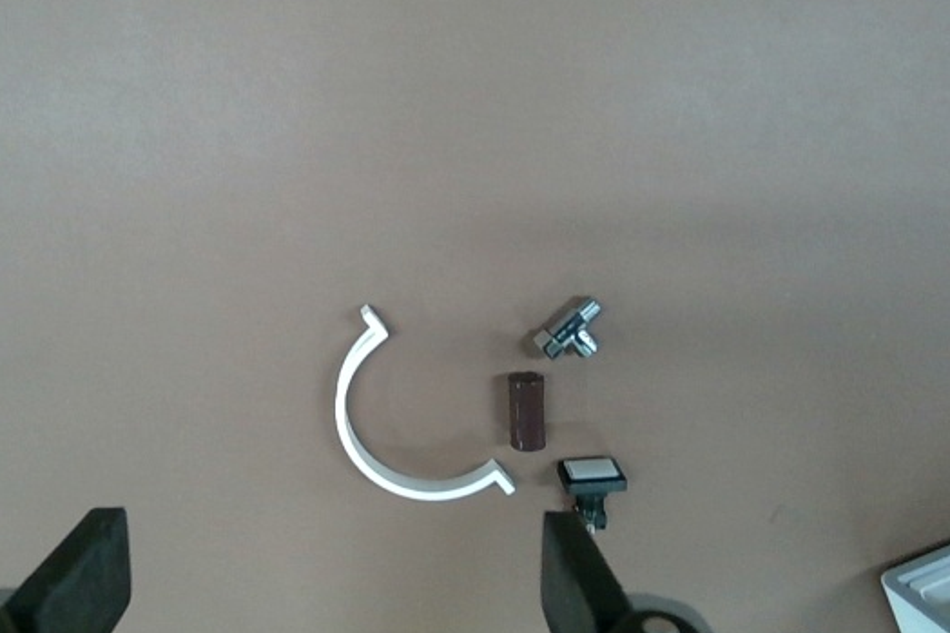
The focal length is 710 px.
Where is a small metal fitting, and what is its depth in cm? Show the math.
Position in the image: (568, 332)
Edges: (550, 358), (600, 308)
Apparent span = √((600 − 550)² + (358 − 308)²) = 71 px
Real span ≈ 5.7 cm
Depth = focal length × real span / apparent span = 710 × 5.7 / 71 = 57.0 cm
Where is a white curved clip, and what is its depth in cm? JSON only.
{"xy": [412, 486], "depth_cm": 59.8}
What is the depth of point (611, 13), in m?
0.54
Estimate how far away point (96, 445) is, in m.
0.60
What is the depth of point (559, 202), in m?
0.57
